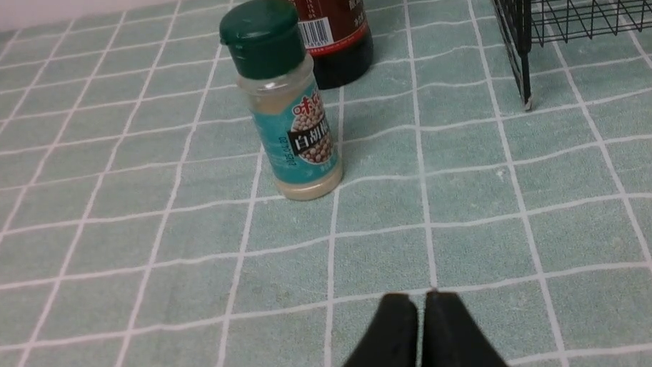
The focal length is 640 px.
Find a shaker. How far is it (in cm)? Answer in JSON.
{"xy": [288, 106], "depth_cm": 31.0}
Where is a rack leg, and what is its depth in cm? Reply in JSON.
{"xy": [526, 101], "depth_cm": 37.8}
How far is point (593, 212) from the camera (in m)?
0.313
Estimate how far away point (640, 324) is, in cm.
26.6
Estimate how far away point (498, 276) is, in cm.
29.3
